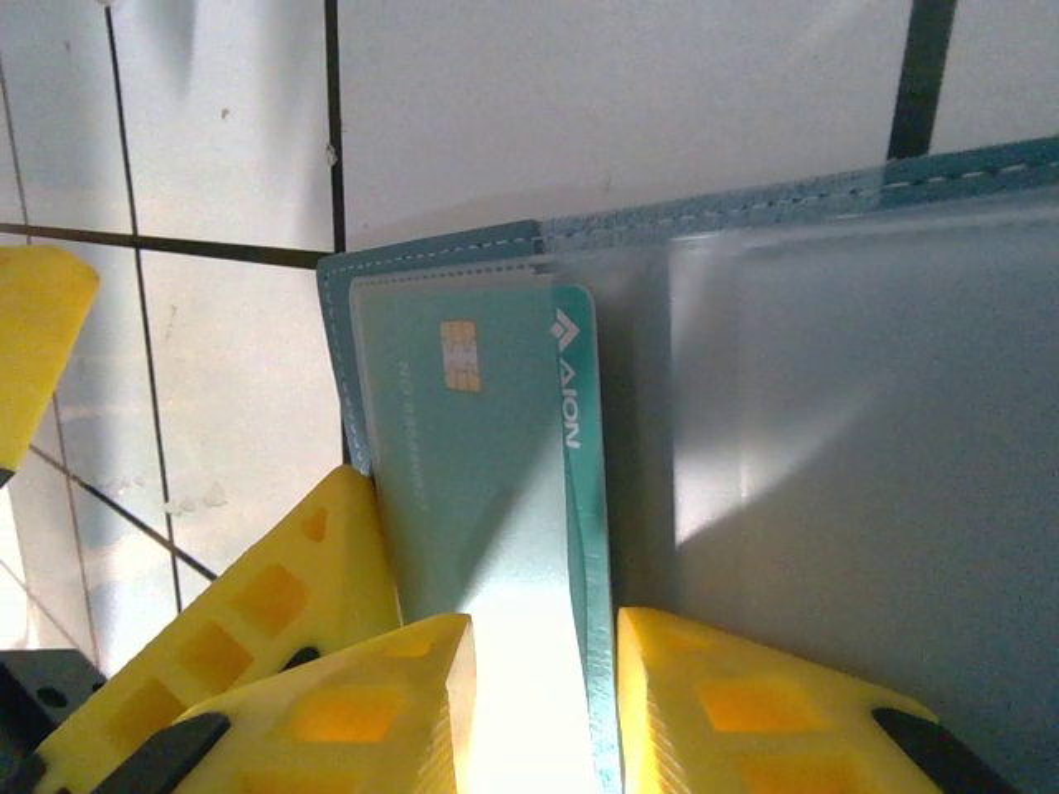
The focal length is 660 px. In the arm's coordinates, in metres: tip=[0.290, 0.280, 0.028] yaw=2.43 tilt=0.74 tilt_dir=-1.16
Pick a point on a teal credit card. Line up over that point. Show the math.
Teal credit card: pixel (497, 480)
Going straight down, the gripper lands at: (566, 629)
Offset right in the picture: about -0.011 m
Offset up in the picture: about 0.021 m
Picture right, in the arm's axes = (cos(yaw), sin(yaw)) = (cos(2.43), sin(2.43)) = (-0.757, 0.653)
Picture up, in the arm's axes = (-sin(yaw), cos(yaw)) = (-0.653, -0.757)
Move = offset right * picture right + offset up * picture up = -0.011 * (-0.757, 0.653) + 0.021 * (-0.653, -0.757) = (-0.005, -0.023) m
New position = tip + move = (0.290, 0.280) + (-0.005, -0.023) = (0.285, 0.257) m
Distance to move = sqrt((-0.005)^2 + (-0.023)^2) = 0.024 m
Lined up before the move (within 0.02 m)? 0.024 >= 0.02, so no
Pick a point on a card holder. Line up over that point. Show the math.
Card holder: pixel (434, 250)
Going straight down, the gripper lands at: (566, 629)
Offset right in the picture: about -0.029 m
Offset up in the picture: about 0.057 m
Picture right, in the arm's axes = (cos(yaw), sin(yaw)) = (cos(2.43), sin(2.43)) = (-0.757, 0.653)
Picture up, in the arm's axes = (-sin(yaw), cos(yaw)) = (-0.653, -0.757)
Move = offset right * picture right + offset up * picture up = -0.029 * (-0.757, 0.653) + 0.057 * (-0.653, -0.757) = (-0.015, -0.062) m
New position = tip + move = (0.290, 0.280) + (-0.015, -0.062) = (0.275, 0.218) m
Distance to move = sqrt((-0.015)^2 + (-0.062)^2) = 0.064 m
Lined up before the move (within 0.02 m)? 0.064 >= 0.02, so no
